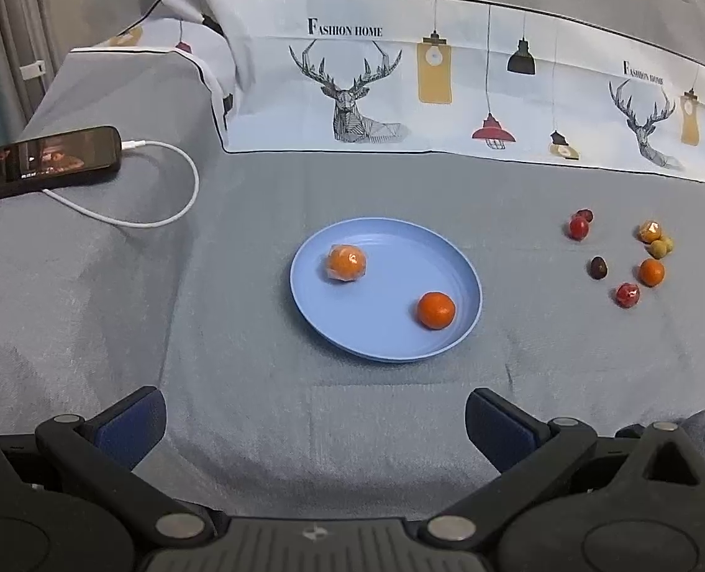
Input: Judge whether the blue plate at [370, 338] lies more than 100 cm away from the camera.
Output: No.
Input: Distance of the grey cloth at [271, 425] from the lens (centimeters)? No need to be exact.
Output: ~38 cm.
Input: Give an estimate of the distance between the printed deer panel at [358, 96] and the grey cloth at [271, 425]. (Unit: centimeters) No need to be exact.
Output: ~58 cm.
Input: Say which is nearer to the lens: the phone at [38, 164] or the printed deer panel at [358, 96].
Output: The phone.
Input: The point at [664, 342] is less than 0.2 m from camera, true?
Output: No.
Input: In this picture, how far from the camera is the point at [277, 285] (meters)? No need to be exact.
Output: ~0.49 m.
